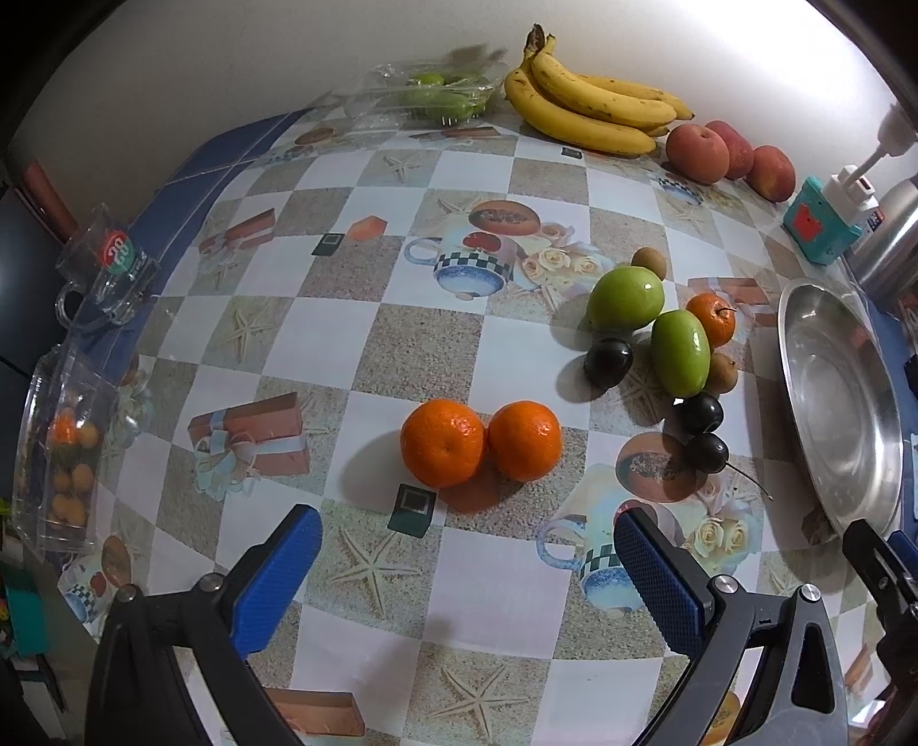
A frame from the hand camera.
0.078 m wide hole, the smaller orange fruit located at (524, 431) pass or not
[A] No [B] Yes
[B] Yes
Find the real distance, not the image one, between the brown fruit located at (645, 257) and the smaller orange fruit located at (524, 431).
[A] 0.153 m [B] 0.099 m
[A] 0.153 m
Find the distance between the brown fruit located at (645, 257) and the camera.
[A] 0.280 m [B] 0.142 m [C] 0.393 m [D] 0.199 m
[D] 0.199 m
